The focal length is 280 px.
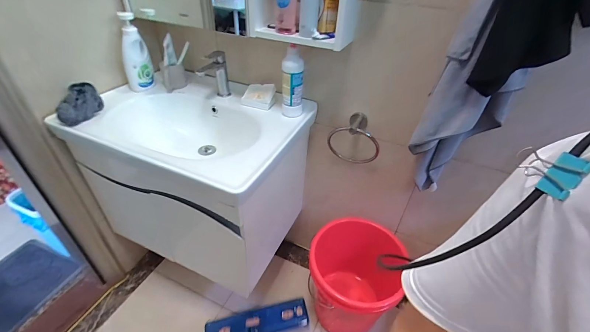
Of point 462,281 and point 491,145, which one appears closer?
point 462,281

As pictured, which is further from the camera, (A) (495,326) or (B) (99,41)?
(B) (99,41)

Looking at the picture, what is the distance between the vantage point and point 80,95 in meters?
0.856

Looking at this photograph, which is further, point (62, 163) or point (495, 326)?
point (62, 163)

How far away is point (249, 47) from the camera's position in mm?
860

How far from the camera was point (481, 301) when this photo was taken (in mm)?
226

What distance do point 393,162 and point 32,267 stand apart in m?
1.676

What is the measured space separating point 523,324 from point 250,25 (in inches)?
44.65

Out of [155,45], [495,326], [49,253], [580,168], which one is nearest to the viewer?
[580,168]

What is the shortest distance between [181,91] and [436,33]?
0.848 metres

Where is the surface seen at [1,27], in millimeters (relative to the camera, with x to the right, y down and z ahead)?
(-735, -347, 703)

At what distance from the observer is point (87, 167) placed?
92.2 cm

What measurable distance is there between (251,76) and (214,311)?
985 millimetres

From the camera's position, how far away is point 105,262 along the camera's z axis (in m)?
1.181

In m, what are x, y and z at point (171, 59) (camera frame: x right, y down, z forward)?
(-0.453, -0.390, 1.029)

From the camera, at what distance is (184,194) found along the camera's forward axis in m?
0.749

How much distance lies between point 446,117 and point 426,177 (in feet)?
0.751

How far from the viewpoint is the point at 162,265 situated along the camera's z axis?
4.334 ft

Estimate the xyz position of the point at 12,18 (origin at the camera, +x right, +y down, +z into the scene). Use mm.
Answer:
(-719, -375, 715)

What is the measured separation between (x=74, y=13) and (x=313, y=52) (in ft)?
2.336

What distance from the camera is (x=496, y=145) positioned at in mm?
768

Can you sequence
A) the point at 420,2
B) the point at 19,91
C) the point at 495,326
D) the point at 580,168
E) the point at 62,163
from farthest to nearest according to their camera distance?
the point at 62,163 > the point at 19,91 > the point at 420,2 > the point at 495,326 > the point at 580,168

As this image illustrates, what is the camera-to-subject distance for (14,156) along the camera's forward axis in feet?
2.734
